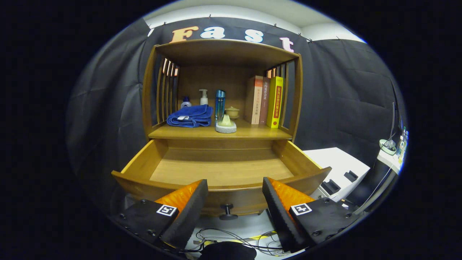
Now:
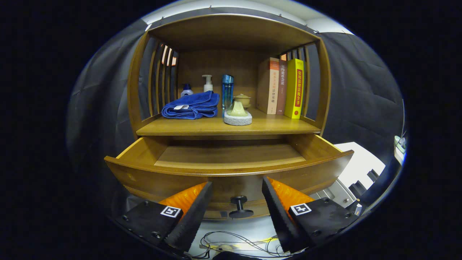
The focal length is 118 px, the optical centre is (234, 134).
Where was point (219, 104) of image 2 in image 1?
[212, 115]
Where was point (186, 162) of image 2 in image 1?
[185, 160]
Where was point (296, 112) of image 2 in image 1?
[274, 123]
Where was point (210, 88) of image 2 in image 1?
[206, 101]
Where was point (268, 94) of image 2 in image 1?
[252, 107]
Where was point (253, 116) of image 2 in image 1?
[237, 126]
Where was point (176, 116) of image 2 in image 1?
[179, 124]
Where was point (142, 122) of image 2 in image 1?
[152, 127]
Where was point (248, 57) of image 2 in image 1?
[238, 73]
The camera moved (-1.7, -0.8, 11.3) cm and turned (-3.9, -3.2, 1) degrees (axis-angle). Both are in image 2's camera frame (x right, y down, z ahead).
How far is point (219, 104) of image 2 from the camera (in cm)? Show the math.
In image 1: (212, 115)
Lens distortion: too large to triangulate
Depth by eye ~ 58.0 cm
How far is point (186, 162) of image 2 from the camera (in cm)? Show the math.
In image 1: (185, 160)
Lens distortion: too large to triangulate
Depth by eye ~ 33.2 cm
